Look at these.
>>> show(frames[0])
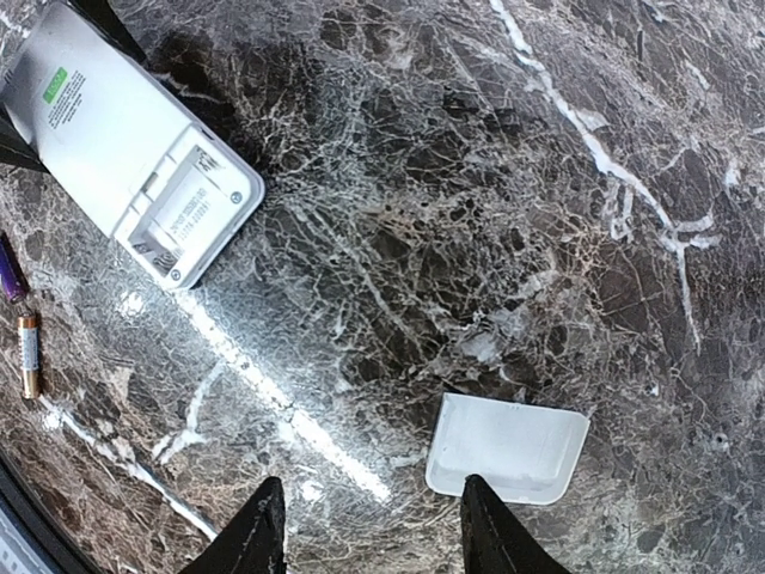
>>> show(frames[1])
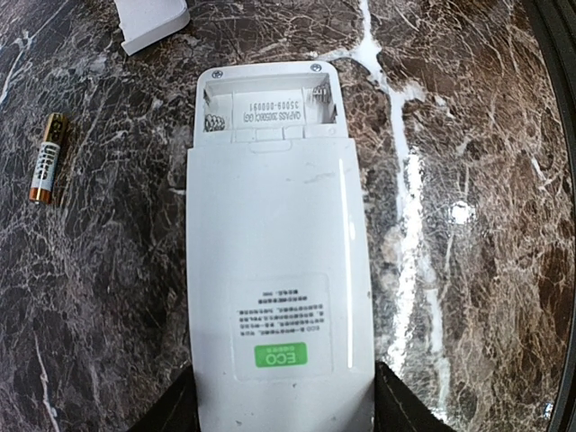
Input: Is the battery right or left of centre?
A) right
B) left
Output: B
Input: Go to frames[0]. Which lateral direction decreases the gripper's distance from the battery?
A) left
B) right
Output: A
